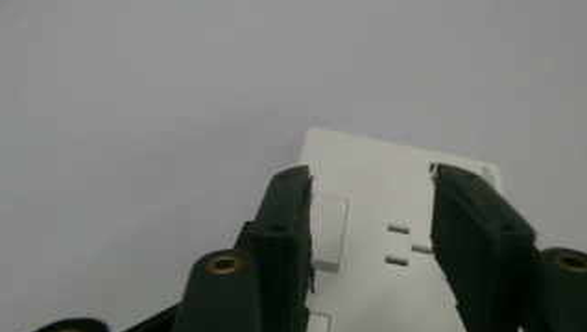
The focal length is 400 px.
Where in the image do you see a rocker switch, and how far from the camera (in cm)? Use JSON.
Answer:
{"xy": [329, 233], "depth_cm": 14.0}

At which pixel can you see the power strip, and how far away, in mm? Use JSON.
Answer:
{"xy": [401, 194], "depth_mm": 153}

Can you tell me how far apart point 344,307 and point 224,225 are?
2.57 inches

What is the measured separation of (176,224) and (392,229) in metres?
0.087

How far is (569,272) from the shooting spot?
6.3 centimetres

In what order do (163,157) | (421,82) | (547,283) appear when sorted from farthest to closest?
(421,82)
(163,157)
(547,283)

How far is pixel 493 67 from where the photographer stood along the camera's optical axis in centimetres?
24.5

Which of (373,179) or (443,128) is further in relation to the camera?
(443,128)

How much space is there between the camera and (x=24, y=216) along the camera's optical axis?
168mm

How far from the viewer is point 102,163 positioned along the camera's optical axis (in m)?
0.185

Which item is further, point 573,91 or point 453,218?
point 573,91

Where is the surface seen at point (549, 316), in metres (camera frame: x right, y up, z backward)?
(0.041, -0.024, -0.060)

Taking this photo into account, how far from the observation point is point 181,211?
17.2 cm

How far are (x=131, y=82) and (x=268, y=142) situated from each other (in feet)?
0.266

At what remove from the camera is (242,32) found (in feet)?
0.818

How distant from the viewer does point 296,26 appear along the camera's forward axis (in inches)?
10.10

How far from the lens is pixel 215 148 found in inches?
7.62

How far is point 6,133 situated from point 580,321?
0.732ft

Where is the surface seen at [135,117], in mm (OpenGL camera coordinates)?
(-76, 24, -203)
